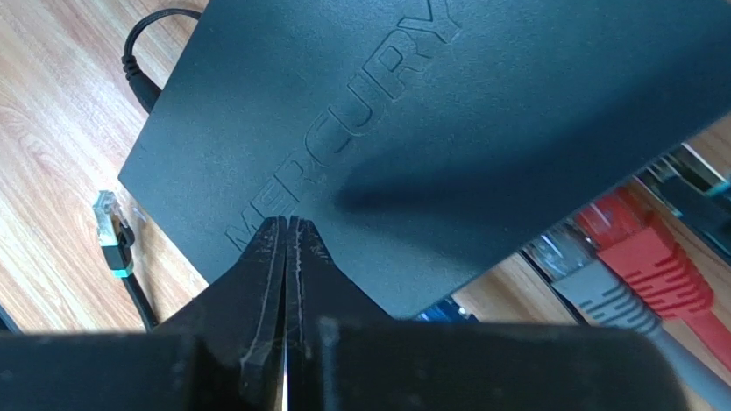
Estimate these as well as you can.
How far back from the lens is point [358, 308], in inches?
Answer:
approximately 3 inches
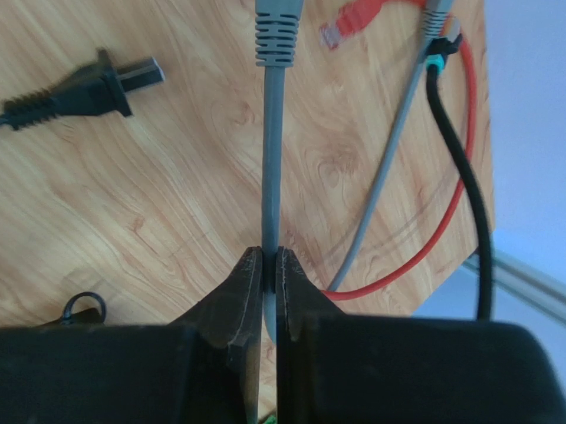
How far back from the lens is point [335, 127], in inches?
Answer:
approximately 9 inches
